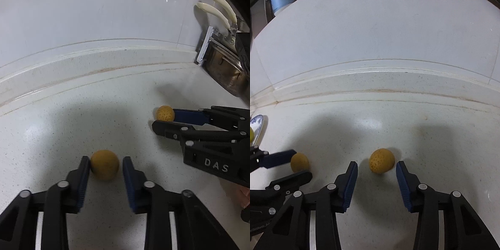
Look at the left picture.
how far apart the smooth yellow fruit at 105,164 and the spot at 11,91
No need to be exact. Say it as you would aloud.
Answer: twenty centimetres
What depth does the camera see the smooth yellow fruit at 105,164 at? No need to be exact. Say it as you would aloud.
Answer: eleven centimetres
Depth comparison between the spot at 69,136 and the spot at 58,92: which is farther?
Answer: the spot at 58,92
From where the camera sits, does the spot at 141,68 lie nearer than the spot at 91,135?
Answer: no
